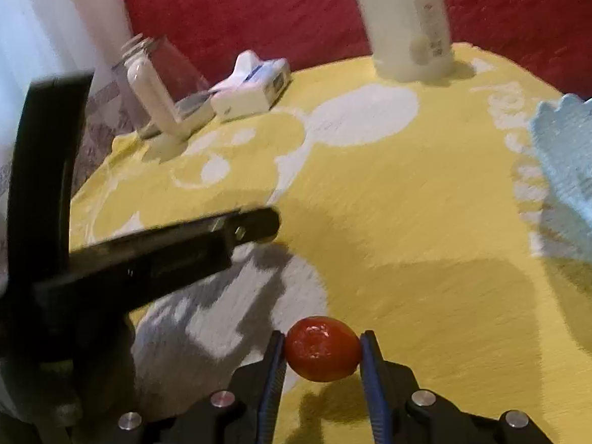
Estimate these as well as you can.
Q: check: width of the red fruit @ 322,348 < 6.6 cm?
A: Yes
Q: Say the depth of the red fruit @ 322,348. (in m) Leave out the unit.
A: 0.109
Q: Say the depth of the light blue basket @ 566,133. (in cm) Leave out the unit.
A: 16.0
